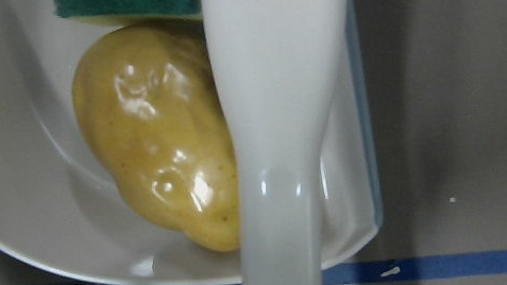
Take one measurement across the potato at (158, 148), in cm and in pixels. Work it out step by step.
Actual size ~ 7.4 cm
Opposite edges: (126, 26), (180, 230)
Size in pixels = sqrt((180 - 126)**2 + (230 - 26)**2) = 211 px
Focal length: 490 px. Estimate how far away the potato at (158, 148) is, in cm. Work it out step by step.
Distance = focal length * actual size / size in pixels = 490 * 7.4 / 211 = 17.2 cm
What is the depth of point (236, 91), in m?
0.13
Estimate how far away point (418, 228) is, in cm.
20.0
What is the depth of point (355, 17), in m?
0.18
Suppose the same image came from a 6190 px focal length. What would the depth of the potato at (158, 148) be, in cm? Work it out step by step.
Distance = focal length * actual size / size in pixels = 6190 * 7.4 / 211 = 217.1 cm
